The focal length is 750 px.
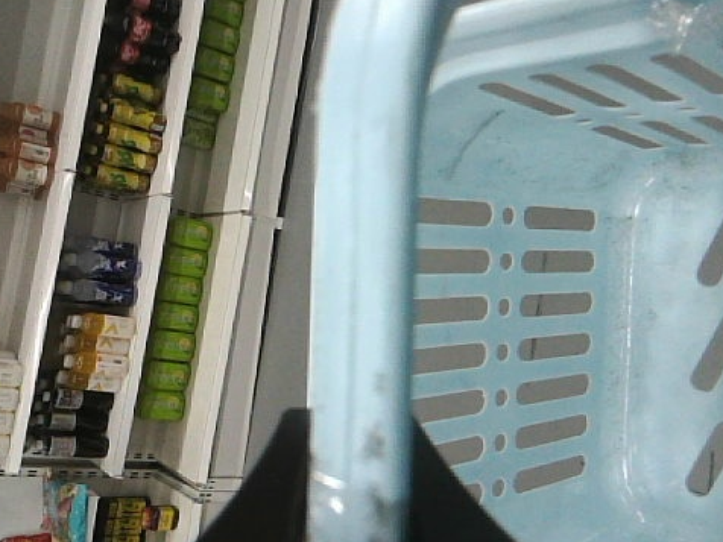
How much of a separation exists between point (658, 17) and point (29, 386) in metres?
2.214

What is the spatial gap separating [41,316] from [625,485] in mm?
2079

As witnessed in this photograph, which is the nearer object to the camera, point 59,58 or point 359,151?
point 359,151

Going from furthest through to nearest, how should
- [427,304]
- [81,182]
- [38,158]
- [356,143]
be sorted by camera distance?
[81,182] > [38,158] > [427,304] > [356,143]

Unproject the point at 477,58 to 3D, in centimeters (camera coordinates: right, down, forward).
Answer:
(3.2, -5.8, 20.5)

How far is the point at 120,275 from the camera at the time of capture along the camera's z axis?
2300mm

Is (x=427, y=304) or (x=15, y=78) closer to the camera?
(x=427, y=304)

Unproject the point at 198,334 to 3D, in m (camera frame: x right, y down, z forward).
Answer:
(-0.541, 0.212, 2.486)

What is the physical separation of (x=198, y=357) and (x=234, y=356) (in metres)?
0.161

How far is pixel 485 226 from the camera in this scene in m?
0.308

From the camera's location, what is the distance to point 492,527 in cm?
8.3

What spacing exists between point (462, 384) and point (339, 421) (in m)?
0.236

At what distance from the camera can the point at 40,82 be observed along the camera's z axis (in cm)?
237.9

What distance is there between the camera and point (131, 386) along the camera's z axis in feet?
7.462

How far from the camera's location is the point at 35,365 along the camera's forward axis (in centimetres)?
211.7

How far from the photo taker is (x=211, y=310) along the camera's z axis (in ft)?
8.048

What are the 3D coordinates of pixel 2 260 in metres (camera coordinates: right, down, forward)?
(-1.113, -0.033, 2.329)

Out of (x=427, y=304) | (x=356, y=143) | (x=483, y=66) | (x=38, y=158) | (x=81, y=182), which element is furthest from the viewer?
(x=81, y=182)

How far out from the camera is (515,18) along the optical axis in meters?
0.183

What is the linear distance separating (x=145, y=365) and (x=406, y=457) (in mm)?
2431

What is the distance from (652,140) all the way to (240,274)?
2.147m

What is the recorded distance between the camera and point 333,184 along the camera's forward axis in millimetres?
84

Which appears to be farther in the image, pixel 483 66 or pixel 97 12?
pixel 97 12
